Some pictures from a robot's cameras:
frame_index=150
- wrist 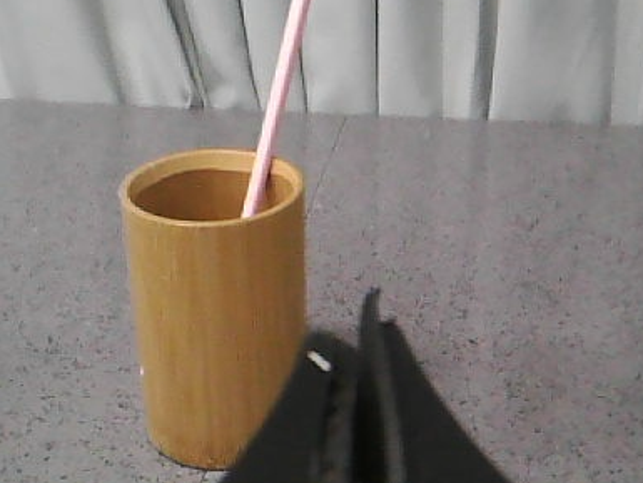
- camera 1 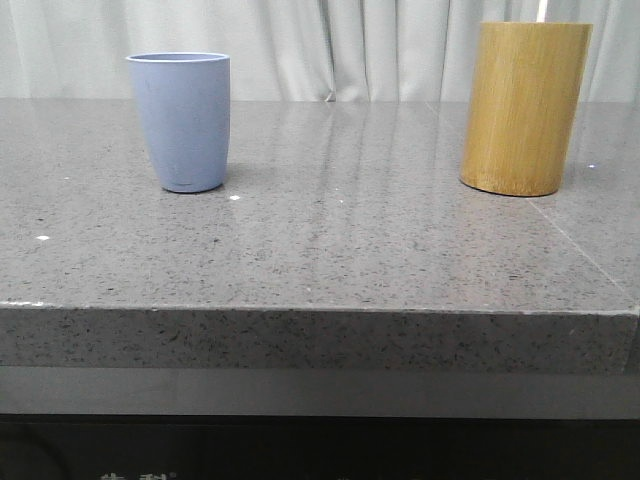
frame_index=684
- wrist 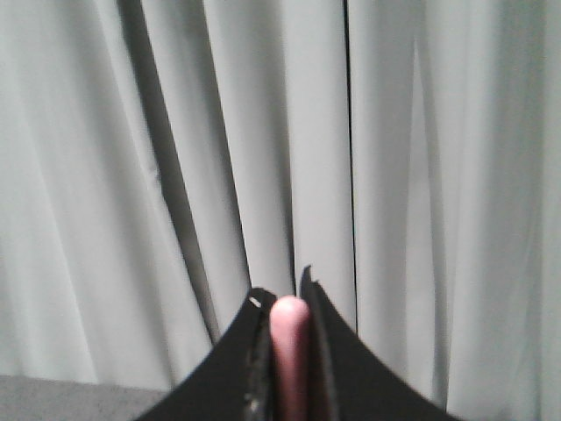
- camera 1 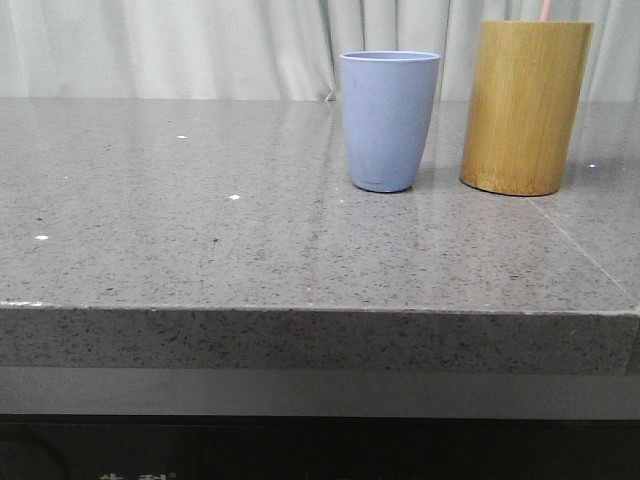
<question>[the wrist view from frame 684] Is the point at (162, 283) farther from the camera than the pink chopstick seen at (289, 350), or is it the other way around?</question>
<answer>The point at (162, 283).</answer>
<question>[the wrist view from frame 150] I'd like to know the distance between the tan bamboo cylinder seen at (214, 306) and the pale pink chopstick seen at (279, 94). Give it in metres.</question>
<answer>0.099 m.</answer>
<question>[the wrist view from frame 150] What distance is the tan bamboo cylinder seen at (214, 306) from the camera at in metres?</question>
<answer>0.352 m.</answer>
